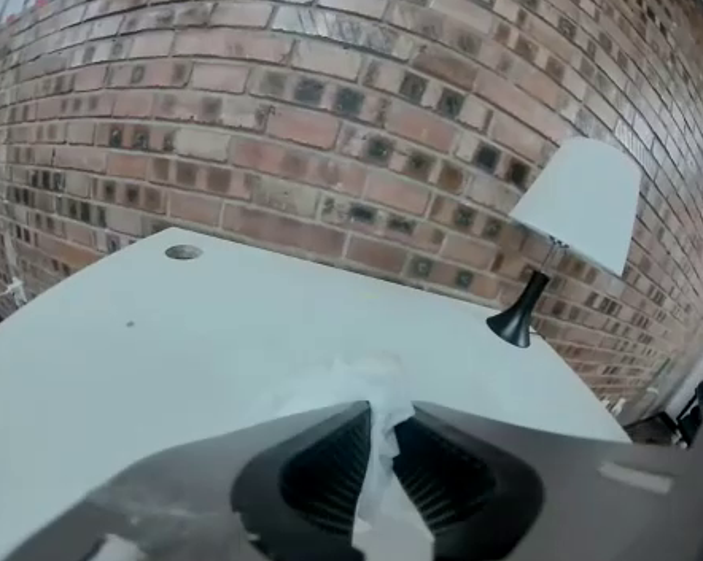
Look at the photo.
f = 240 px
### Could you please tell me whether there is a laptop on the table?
No, there is no laptop on the table.

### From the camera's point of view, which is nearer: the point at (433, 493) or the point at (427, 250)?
point at (433, 493)

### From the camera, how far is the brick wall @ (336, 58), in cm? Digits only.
31.5

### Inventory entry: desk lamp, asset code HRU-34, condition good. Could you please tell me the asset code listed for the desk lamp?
HRU-34

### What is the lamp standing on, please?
It is standing on a white tabletop.

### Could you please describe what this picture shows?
A gripper holds a crumpled white material over a white tabletop, with a lamp standing near a brick wall.

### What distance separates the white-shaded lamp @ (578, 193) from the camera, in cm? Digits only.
24.3

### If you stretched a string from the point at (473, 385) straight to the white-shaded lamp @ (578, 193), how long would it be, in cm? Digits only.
30.5

